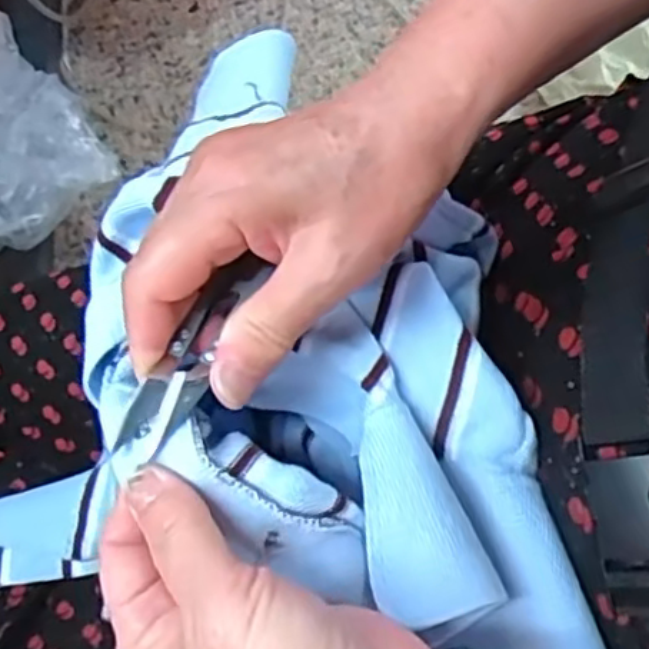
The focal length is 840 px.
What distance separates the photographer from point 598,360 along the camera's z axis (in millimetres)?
287

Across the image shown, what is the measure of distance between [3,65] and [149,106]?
22.8cm

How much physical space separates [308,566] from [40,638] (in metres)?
0.241

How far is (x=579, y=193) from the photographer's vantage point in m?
0.327

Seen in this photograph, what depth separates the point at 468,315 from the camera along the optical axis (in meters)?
0.331

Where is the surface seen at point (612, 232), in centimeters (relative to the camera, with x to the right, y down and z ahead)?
(10.5, -3.4, 30.4)

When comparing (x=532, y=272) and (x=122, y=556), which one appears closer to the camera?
(x=122, y=556)

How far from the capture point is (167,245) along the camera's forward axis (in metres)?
0.243

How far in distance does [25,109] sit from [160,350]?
30.49 inches

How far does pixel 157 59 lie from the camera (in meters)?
1.138

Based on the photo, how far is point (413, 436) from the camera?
28.0 cm

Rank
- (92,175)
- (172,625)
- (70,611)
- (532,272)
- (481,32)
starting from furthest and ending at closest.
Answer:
1. (92,175)
2. (70,611)
3. (532,272)
4. (481,32)
5. (172,625)

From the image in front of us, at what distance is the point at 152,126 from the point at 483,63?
918mm

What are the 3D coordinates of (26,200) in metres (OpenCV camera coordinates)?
(-0.325, -0.135, 0.920)

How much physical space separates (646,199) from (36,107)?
2.661ft

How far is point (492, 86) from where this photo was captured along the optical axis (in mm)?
258

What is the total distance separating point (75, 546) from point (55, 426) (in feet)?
0.231

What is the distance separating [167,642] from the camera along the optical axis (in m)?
0.224

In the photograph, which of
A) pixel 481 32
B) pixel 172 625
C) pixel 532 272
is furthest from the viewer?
pixel 532 272

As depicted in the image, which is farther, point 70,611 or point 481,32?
point 70,611

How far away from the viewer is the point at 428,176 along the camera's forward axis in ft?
0.817

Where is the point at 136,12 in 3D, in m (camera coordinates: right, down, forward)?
(-0.263, -0.437, 1.161)

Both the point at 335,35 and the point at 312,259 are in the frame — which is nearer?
the point at 312,259
